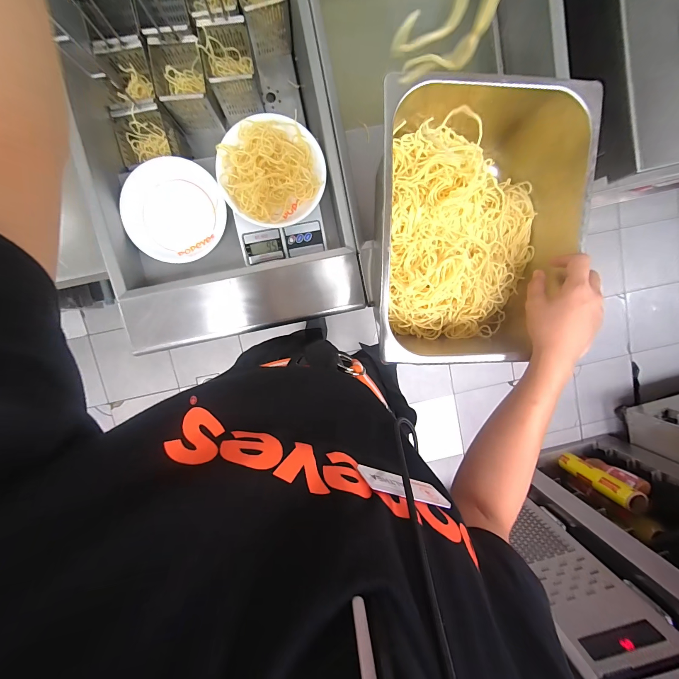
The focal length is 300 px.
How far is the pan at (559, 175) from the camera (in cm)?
40.2
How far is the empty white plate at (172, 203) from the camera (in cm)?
53.2
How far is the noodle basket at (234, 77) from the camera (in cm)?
60.2
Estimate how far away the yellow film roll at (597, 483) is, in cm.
129.1
